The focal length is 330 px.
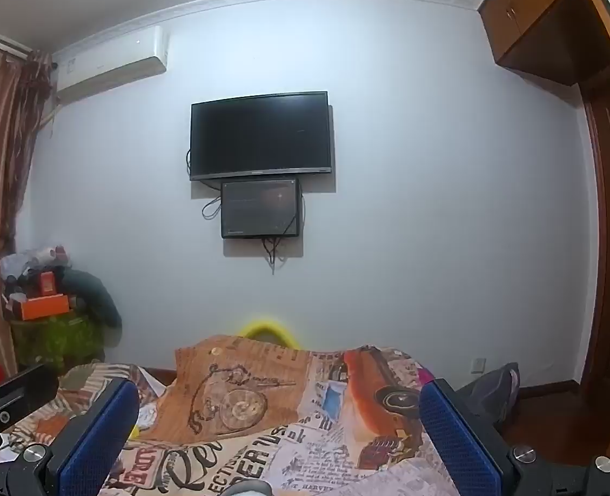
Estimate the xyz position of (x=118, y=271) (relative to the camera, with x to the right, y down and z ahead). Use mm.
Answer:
(-1105, 115, 1767)

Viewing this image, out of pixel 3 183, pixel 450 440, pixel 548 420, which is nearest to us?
pixel 450 440

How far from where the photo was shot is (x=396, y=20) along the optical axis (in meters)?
1.648

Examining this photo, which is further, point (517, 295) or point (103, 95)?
point (103, 95)

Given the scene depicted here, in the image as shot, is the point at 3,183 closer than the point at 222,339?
No

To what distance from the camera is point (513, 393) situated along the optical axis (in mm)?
1355

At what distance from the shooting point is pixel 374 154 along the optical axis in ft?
5.507

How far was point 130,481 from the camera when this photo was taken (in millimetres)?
391

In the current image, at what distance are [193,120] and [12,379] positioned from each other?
1.795 metres

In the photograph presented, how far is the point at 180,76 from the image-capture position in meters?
1.734

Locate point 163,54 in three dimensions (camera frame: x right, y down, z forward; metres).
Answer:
(-0.827, -1.229, 1.680)

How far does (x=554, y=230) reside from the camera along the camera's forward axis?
1.613 metres

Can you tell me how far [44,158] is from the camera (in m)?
1.800

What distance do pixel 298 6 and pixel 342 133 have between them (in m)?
0.931

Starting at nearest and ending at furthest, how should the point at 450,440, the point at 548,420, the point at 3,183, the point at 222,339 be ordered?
the point at 450,440 → the point at 222,339 → the point at 548,420 → the point at 3,183

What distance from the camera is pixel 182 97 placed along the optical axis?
1.735 meters

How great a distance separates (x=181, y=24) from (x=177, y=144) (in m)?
0.893

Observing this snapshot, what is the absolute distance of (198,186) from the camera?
1739 mm

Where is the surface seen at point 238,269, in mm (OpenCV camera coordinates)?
(-352, 112, 1733)

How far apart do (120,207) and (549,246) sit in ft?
8.433

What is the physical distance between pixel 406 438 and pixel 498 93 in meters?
1.929

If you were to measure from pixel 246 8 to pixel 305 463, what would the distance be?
2278 mm

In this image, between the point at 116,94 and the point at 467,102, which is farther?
the point at 116,94
